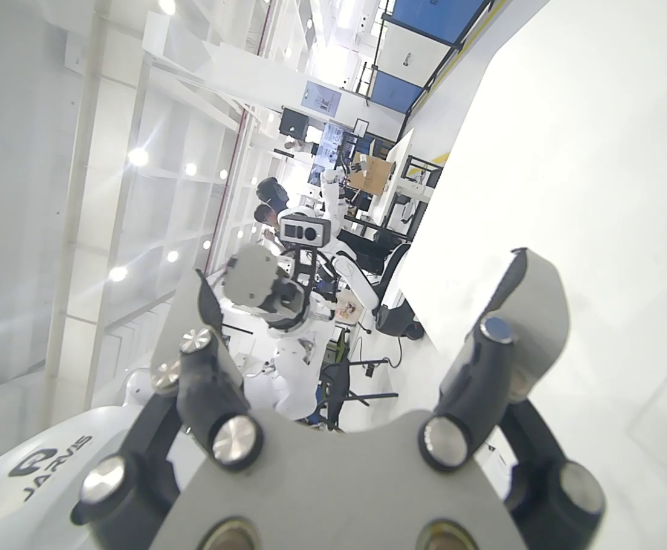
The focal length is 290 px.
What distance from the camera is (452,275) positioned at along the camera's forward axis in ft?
1.535

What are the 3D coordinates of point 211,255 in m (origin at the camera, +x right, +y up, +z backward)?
(-3.043, 0.546, -7.119)

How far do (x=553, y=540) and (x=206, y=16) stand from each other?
22.126ft

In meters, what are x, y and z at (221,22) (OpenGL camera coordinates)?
(-2.063, 4.695, -4.793)

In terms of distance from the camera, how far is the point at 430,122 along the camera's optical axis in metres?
4.219

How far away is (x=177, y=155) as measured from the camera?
511.1 cm

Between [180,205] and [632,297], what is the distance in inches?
261.79

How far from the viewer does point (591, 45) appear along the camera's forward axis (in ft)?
0.921

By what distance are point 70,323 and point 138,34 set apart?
14.263 ft

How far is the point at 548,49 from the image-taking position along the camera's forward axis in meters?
0.357

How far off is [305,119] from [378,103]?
1.701 metres

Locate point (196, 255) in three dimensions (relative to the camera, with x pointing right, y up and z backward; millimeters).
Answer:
(-3246, 516, -6745)

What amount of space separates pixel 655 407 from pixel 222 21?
7.060 m

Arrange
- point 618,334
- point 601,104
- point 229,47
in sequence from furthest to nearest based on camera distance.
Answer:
1. point 229,47
2. point 601,104
3. point 618,334

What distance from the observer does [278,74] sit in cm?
493.8

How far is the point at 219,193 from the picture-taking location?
21.589ft

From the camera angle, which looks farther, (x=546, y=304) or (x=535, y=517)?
(x=546, y=304)

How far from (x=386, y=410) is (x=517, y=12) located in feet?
12.413

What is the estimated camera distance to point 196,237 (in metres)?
6.654

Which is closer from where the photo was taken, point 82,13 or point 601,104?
point 601,104

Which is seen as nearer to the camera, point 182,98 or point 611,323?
point 611,323

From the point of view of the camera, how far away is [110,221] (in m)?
4.080

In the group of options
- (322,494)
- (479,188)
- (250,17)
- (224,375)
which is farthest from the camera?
(250,17)
